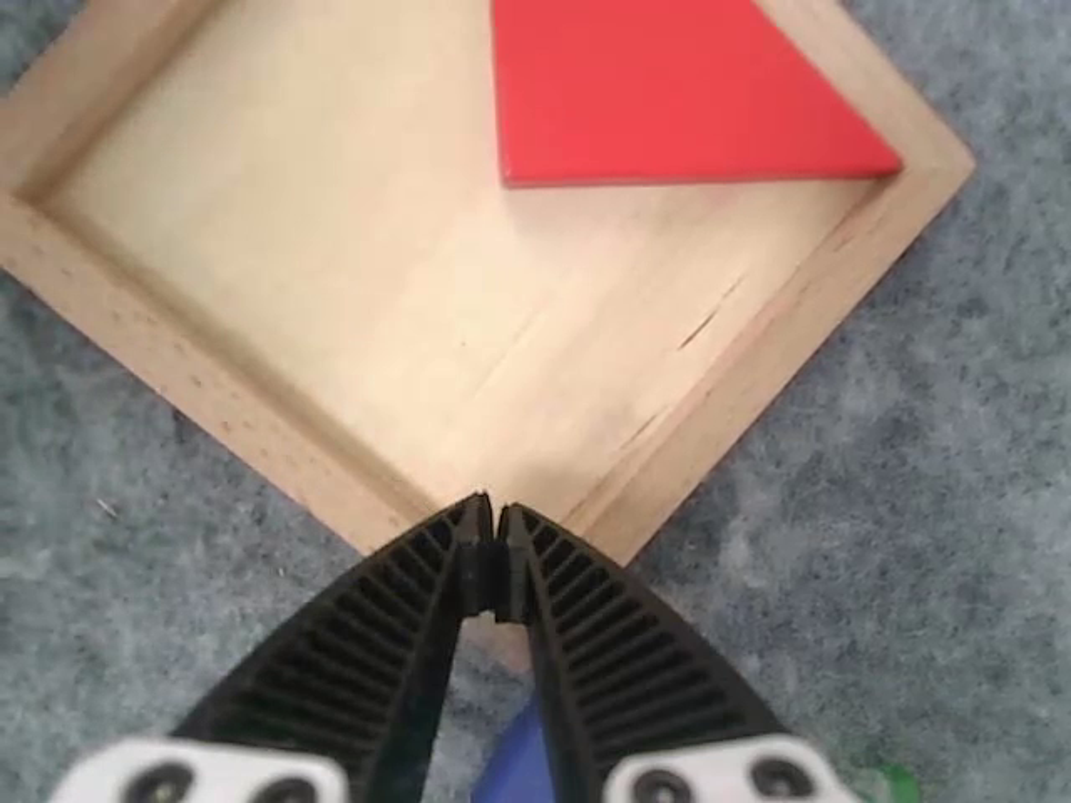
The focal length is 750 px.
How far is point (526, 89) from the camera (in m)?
0.122
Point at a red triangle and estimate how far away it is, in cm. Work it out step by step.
Pixel: (620, 91)
Endpoints: (497, 92), (835, 92)
Span in the image = 835 - 497 = 338 px
Physical span ≈ 5.7 cm
Depth = focal length * physical span / span in the image = 750 * 5.7 / 338 = 12.6 cm
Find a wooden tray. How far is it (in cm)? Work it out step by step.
Pixel: (255, 196)
Endpoints: (22, 281), (874, 281)
Span in the image = 874 - 22 = 852 px
Physical span ≈ 14.0 cm
Depth = focal length * physical span / span in the image = 750 * 14.0 / 852 = 12.3 cm
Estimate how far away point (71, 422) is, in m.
0.127
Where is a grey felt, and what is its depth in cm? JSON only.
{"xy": [872, 556], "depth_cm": 14.9}
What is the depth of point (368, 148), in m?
0.128
